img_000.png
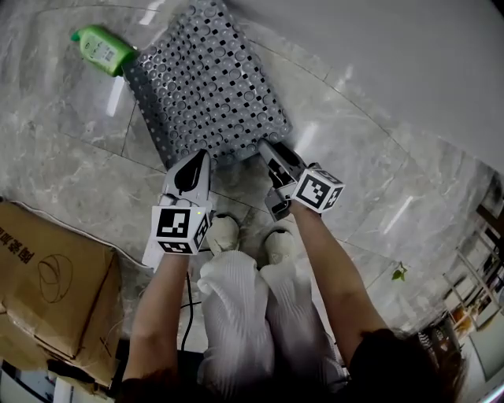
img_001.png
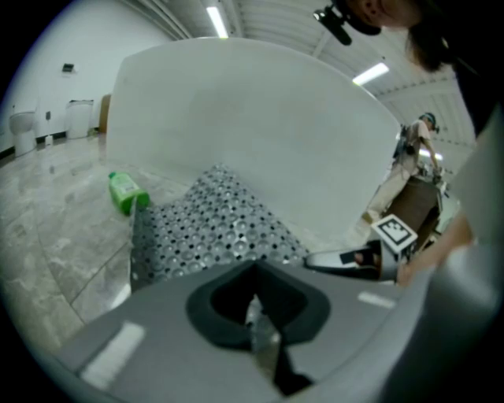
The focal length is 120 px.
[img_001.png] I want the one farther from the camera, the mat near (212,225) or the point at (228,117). the point at (228,117)
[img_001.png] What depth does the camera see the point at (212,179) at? ~29.5 centimeters
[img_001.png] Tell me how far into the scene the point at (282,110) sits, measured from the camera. ~29.1 centimeters
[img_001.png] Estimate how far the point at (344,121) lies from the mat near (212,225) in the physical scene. ~48.1 centimeters
